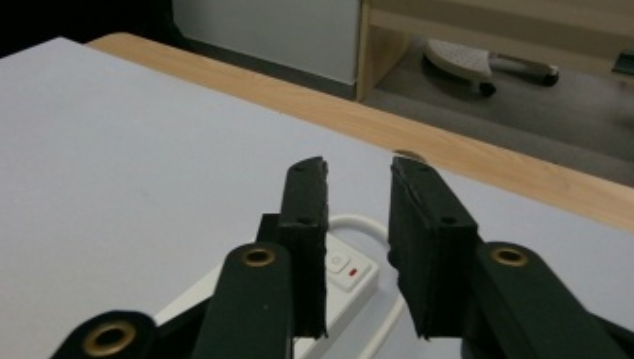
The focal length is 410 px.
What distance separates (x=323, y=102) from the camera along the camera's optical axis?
0.521 m

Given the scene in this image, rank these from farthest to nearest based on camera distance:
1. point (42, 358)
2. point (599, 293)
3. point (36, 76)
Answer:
point (36, 76)
point (599, 293)
point (42, 358)

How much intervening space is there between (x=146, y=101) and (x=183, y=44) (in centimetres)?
120.4

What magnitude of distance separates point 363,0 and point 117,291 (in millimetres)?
1358

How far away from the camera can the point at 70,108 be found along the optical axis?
0.463 metres

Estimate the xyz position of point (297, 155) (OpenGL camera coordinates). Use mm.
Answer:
(-19, 24, -406)

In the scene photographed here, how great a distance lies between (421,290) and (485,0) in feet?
4.578

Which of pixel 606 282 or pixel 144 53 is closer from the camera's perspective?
pixel 606 282

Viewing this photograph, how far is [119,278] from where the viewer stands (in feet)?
0.973

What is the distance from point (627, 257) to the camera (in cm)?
31.8

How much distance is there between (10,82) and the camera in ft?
1.663

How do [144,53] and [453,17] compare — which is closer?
[144,53]

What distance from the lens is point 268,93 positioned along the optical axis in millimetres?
535

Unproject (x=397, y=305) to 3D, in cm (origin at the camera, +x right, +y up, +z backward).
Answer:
(4.9, -7.6, -25.1)

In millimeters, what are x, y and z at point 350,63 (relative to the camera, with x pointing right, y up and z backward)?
(128, 450, -1570)

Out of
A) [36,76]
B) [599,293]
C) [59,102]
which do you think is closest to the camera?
[599,293]

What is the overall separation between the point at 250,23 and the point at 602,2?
1.233m

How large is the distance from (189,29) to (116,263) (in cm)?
179.6

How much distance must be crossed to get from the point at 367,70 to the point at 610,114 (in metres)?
1.027

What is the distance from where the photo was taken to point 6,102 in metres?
0.469

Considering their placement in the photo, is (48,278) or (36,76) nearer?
(48,278)

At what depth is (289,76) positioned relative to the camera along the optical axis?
67.36 inches

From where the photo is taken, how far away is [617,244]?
32.7 centimetres
